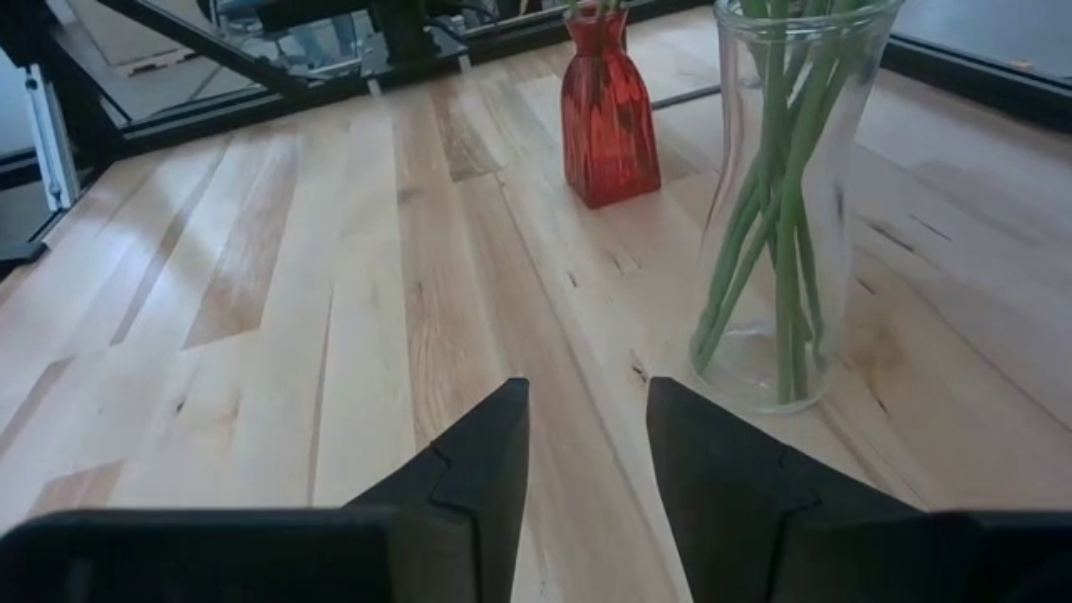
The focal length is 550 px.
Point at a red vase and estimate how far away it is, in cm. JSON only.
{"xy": [608, 133], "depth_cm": 33.3}
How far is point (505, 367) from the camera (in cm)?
26.0
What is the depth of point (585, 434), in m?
0.224
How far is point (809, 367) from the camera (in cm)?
21.0
